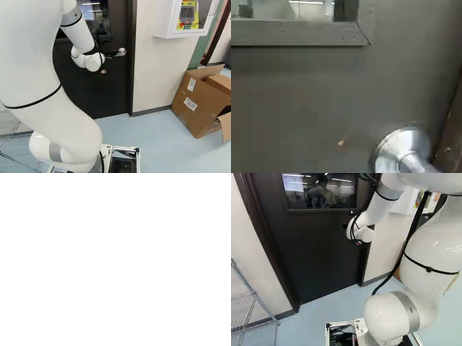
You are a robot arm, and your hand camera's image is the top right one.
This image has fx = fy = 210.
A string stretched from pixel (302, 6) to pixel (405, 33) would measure 11 cm.
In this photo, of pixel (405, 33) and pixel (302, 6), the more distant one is pixel (405, 33).
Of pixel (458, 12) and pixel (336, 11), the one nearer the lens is pixel (336, 11).
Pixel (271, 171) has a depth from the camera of 21 cm.
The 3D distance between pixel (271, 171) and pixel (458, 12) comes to 27 cm.
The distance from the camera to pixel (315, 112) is 23 cm.
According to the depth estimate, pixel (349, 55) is 23 cm from the camera.
